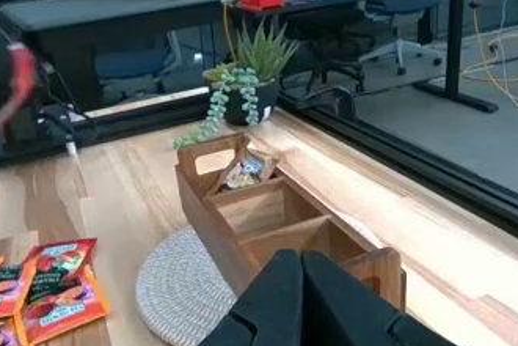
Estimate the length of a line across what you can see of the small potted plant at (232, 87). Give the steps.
True size ~ 10.7 cm
Edges: (205, 76), (274, 106)
Size in the image = sqrt((274 - 205)**2 + (106 - 76)**2) = 75 px
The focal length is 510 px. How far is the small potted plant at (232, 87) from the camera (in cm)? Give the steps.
Distance = focal length * true size / size in the image = 510 * 10.7 / 75 = 72.8 cm
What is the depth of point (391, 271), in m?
0.285
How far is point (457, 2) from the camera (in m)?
3.037
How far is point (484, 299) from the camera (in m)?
0.347
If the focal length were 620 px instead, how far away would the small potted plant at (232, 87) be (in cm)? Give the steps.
Distance = focal length * true size / size in the image = 620 * 10.7 / 75 = 88.5 cm
